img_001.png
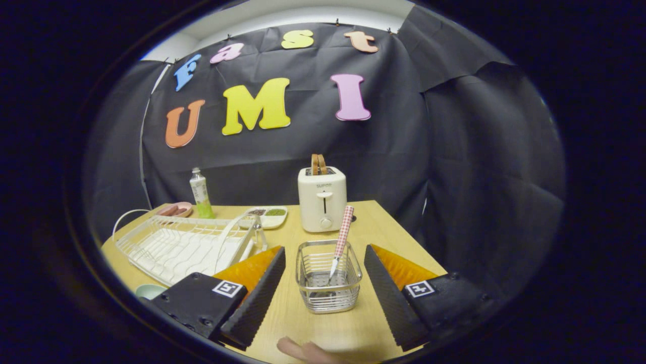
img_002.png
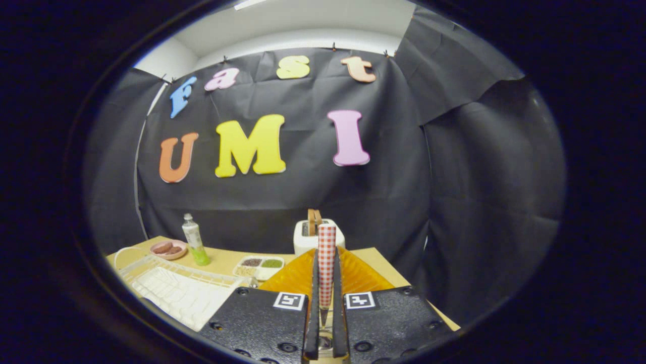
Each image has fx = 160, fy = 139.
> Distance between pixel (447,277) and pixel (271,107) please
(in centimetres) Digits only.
125.7
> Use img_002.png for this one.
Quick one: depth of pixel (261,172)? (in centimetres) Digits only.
65.1
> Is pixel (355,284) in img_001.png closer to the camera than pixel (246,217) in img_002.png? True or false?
true
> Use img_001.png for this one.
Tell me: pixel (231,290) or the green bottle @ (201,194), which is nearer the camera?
pixel (231,290)
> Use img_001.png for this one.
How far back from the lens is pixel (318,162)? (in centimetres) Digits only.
48.5
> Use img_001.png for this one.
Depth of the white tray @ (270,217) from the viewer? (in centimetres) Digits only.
51.3
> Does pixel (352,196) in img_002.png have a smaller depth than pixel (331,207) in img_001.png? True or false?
false
